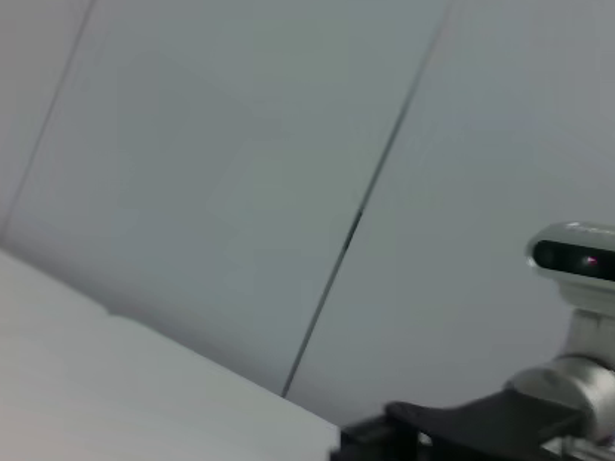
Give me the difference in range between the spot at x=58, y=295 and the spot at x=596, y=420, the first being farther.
Roughly 426 millimeters
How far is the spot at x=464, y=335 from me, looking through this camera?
Roughly 888 millimeters
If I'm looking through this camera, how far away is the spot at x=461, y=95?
Roughly 883 millimeters
